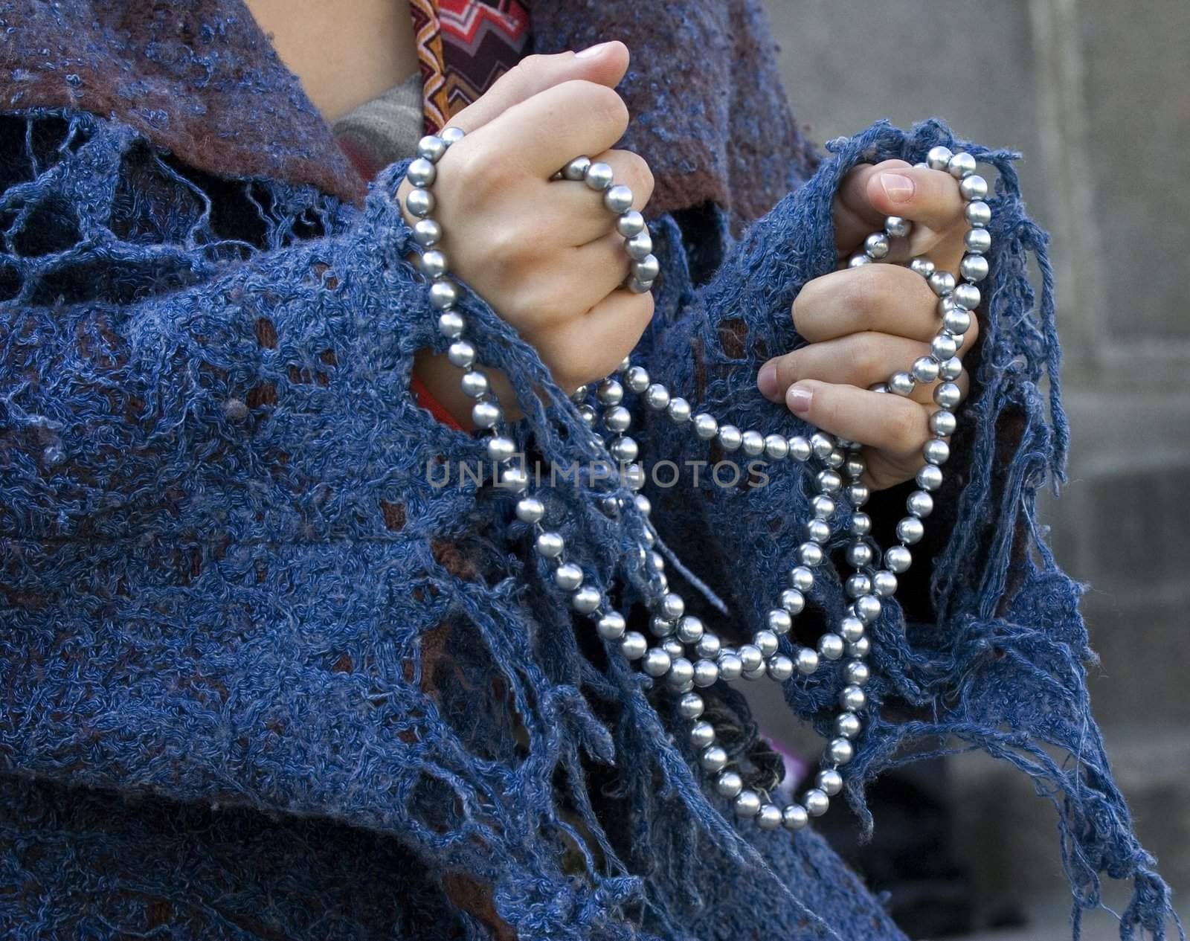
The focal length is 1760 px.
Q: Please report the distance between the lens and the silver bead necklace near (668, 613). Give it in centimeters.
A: 50 centimeters
